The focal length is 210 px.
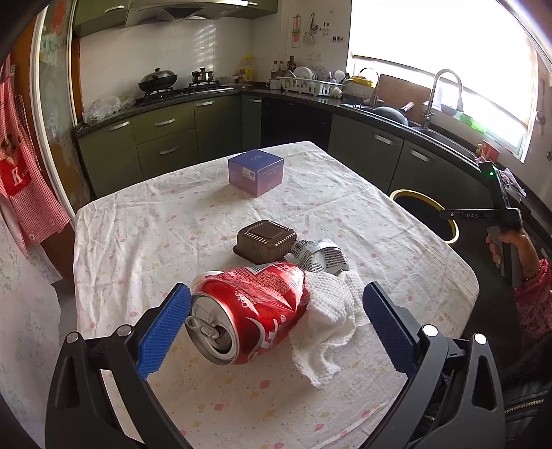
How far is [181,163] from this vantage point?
1.490 meters

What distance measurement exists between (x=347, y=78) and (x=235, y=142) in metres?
1.058

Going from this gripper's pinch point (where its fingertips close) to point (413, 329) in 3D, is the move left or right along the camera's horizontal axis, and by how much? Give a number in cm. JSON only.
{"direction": "right", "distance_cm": 5.6}

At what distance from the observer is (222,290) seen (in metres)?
0.129

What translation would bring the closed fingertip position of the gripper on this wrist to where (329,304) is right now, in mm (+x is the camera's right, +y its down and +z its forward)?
(45, 26, 29)

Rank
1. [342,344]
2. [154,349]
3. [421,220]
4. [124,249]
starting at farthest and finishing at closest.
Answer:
[421,220] → [124,249] → [342,344] → [154,349]

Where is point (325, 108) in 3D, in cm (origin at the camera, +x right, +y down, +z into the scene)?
(27.7, -63.4, 98.2)

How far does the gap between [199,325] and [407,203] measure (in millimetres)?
656

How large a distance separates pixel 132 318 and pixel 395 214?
46.9cm

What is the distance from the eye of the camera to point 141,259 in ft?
0.860

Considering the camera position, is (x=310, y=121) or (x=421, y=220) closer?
(x=421, y=220)

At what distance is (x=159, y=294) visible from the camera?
22.6 centimetres

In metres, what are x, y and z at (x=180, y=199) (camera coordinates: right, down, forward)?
(-0.176, -0.054, 0.374)

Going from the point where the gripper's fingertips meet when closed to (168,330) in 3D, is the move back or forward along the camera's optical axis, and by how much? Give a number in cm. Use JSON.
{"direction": "back", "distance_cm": 5.1}

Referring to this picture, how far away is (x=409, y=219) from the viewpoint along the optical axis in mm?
365

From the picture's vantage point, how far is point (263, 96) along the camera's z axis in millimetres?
1285

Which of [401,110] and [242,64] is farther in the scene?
[242,64]

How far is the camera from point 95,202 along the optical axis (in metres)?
0.328

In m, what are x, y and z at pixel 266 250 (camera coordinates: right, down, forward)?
(-0.008, 0.025, 0.239)

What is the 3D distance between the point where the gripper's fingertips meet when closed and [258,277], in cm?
5.2

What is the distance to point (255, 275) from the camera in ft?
0.595

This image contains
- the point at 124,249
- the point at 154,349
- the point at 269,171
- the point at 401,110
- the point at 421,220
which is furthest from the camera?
the point at 401,110

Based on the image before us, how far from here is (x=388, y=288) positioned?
0.817 feet

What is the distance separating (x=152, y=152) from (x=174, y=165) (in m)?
0.223

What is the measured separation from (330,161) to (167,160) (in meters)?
1.329

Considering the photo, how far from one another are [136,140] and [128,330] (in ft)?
5.044

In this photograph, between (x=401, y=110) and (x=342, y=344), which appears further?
(x=401, y=110)
